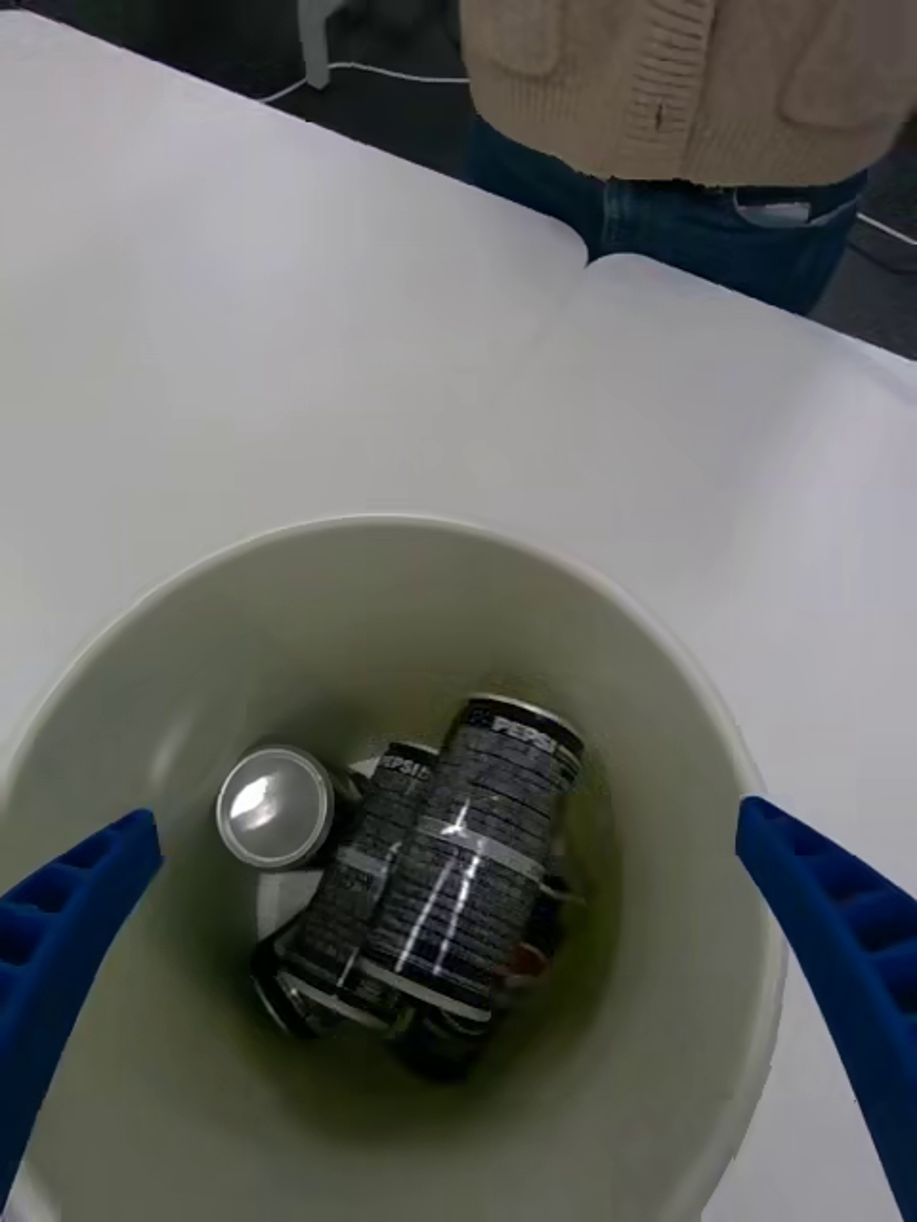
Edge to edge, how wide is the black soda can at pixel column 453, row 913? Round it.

Roughly 5 centimeters.

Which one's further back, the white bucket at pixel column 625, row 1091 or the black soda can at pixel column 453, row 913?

The black soda can is farther.

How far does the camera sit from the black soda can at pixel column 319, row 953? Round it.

The depth is 30 centimeters.

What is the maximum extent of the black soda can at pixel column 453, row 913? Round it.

I make the black soda can at pixel column 453, row 913 about 11 centimeters.

